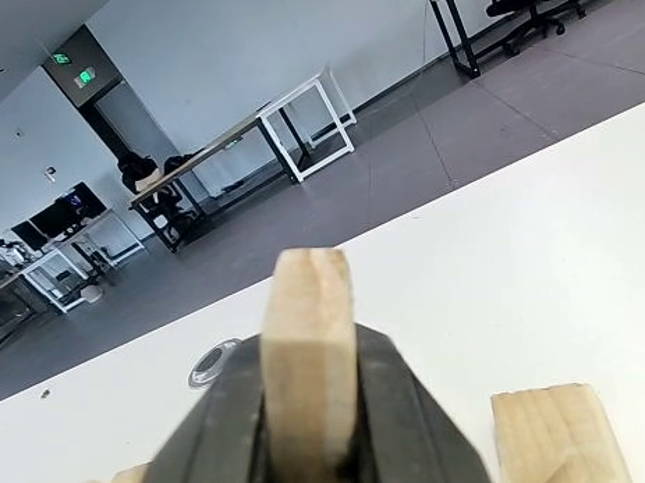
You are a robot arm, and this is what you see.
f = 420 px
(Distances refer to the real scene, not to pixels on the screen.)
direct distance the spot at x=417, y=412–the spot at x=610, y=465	116 millimetres
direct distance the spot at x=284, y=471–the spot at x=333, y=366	18 millimetres
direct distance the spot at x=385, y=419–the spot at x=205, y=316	433 millimetres
